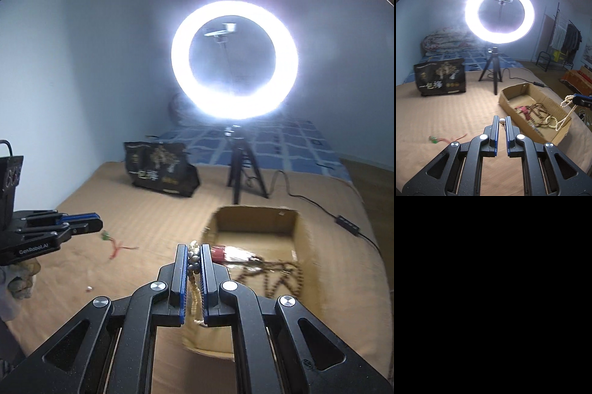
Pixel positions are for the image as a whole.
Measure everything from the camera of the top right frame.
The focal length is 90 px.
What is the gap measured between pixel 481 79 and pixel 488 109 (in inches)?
8.10

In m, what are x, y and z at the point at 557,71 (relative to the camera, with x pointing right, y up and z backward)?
(1.601, 0.661, -1.873)

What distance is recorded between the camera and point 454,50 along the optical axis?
90.4cm

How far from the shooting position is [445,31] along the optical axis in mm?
695

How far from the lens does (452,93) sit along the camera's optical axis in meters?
0.38

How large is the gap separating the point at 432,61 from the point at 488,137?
35.3cm

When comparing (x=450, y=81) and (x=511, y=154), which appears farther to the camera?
(x=450, y=81)

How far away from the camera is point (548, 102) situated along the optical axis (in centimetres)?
33.6

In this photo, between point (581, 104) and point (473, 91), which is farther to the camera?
point (473, 91)

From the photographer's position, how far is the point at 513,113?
0.28m

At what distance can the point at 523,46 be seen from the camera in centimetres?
171.8

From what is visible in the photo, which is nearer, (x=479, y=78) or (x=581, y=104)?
(x=581, y=104)

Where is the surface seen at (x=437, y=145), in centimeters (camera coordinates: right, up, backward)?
(-16.5, -13.7, -20.6)

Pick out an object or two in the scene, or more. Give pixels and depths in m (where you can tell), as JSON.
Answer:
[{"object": "cardboard box", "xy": [551, 98]}, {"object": "black printed bag", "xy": [441, 76], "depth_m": 0.326}, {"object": "green bead", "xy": [433, 139], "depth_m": 0.216}, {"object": "black tripod", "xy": [495, 72], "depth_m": 0.386}, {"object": "folded quilt", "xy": [448, 40], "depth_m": 0.794}]

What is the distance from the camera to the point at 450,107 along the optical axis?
1.052ft

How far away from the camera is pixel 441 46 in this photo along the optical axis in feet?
2.61

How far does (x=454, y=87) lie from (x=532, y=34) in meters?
2.04

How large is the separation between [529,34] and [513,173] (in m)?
2.19
